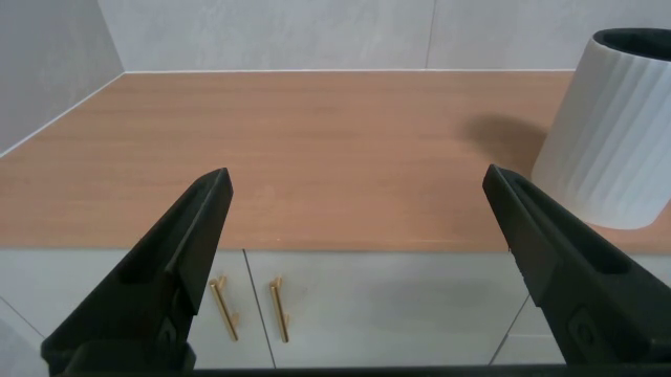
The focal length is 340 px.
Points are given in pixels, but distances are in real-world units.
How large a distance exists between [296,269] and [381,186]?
0.164m

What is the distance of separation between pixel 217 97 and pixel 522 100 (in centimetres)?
65.6

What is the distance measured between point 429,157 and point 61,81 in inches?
29.29

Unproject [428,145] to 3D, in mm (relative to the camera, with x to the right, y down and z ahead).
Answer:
(159, -83, 575)

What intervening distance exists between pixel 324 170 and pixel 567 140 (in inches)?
12.50

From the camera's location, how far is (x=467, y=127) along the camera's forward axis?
0.626 metres

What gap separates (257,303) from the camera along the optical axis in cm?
50.8

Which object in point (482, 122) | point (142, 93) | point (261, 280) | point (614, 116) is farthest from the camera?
point (142, 93)

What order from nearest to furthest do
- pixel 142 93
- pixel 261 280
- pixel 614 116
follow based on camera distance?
pixel 614 116, pixel 261 280, pixel 142 93

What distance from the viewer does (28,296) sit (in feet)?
1.679

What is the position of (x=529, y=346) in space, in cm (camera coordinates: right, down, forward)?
(34.8, 27.0, 60.1)

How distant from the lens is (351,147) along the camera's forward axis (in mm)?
572

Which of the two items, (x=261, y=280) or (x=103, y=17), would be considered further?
(x=103, y=17)

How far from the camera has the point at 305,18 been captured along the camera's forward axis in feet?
2.615

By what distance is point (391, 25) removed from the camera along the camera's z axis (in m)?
0.805

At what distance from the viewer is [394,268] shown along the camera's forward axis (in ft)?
1.453

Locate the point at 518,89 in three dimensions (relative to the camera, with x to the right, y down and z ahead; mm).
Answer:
(420, -238, 771)

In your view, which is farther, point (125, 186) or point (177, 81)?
point (177, 81)

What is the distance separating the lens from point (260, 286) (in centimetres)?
47.6

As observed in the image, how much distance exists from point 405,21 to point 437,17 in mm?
76

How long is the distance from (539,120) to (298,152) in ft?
1.522

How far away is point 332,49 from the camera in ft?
2.769

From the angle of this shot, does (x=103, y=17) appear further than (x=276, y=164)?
Yes
